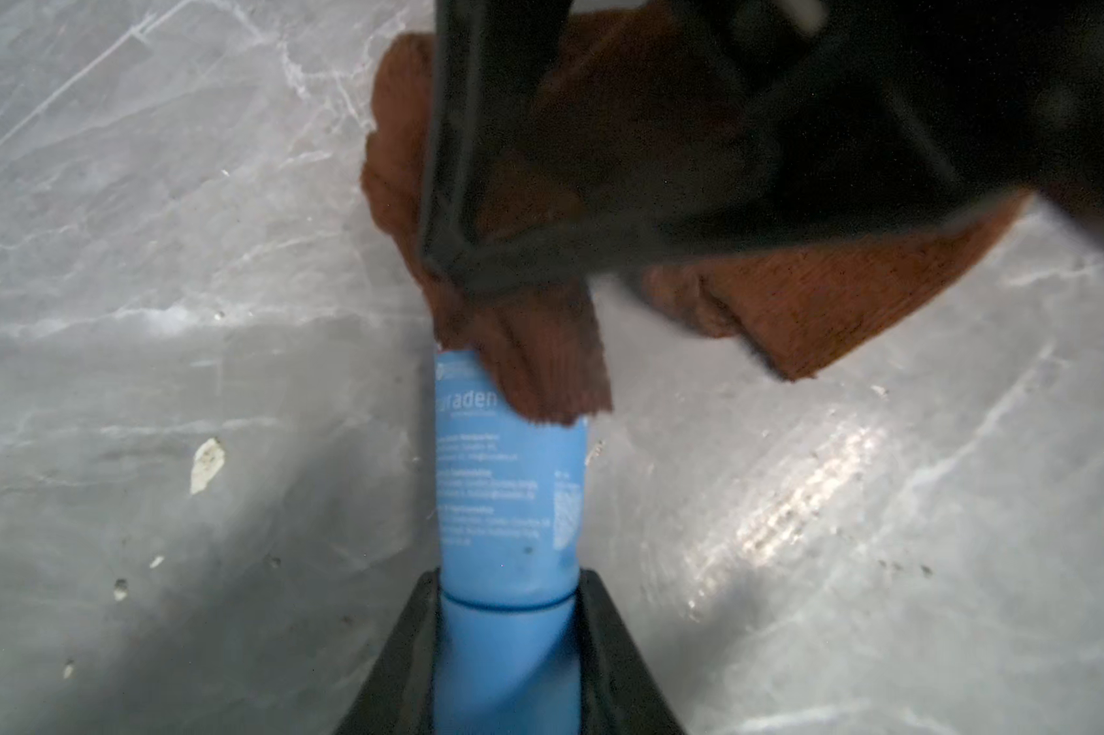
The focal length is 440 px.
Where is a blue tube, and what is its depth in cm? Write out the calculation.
Position in the image: (508, 464)
Edge pixels: (441, 543), (575, 544)
Size in the image = √((575 - 441)² + (544 - 543)²) = 134 px
Real size ≈ 2.8 cm
Distance from the camera = focal length × real size / size in the image = 440 × 2.8 / 134 = 9.2 cm
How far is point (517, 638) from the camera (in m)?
0.085
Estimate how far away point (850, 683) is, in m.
0.092
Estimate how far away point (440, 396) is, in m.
0.098
